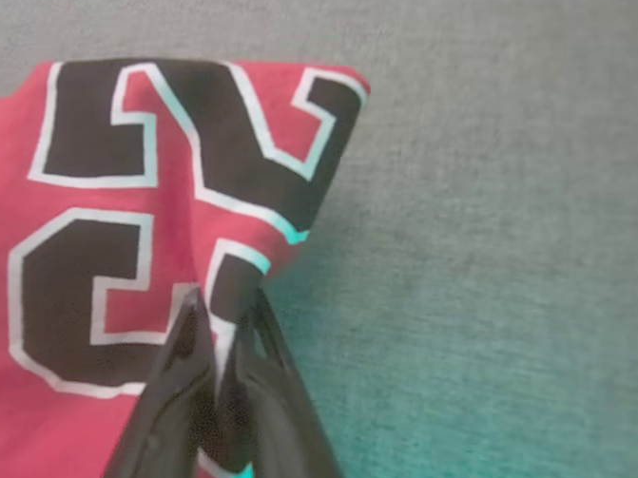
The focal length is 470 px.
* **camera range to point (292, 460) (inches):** 2.4
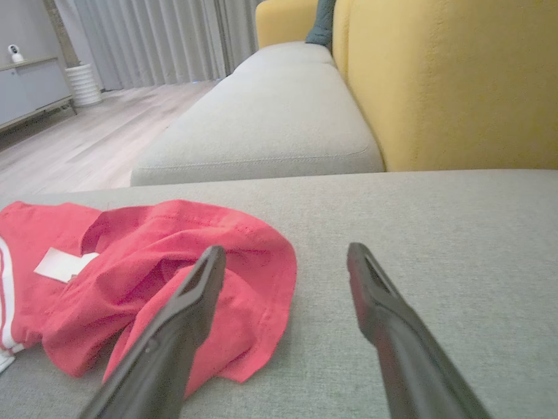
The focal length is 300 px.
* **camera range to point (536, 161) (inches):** 20.1
